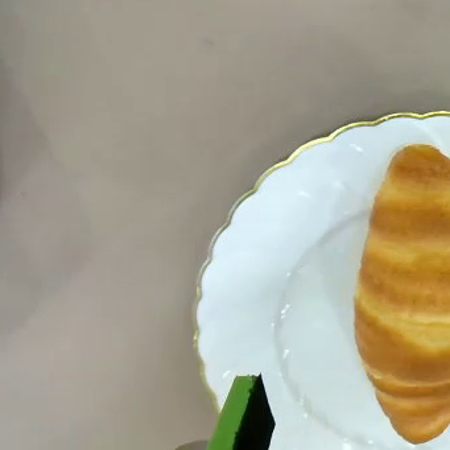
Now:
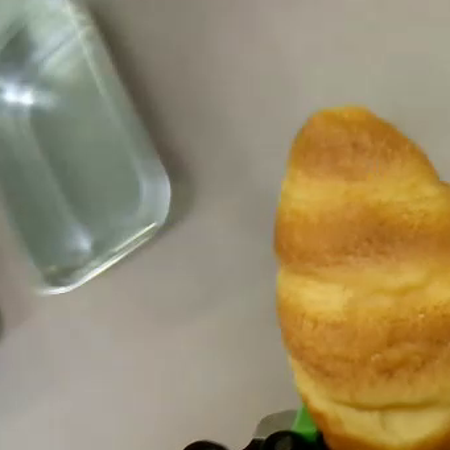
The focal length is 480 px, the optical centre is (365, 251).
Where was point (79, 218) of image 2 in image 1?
out of view
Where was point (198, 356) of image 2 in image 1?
[40, 360]
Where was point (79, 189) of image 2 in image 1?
out of view
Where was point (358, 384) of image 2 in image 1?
moved
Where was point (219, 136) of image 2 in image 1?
[4, 107]
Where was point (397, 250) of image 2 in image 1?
moved
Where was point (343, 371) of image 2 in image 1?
moved
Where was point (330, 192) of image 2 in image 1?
moved
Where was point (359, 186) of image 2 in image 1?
moved
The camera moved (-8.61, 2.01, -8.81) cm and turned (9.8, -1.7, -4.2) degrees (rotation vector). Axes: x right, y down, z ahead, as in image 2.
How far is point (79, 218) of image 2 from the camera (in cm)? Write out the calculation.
Match in image 1: out of view, so can't triangulate
Estimated depth ≈ 31.4 cm
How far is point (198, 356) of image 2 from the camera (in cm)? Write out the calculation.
Match in image 1: (40, 360)
Lens distortion: too large to triangulate
Estimated depth ≈ 33.4 cm
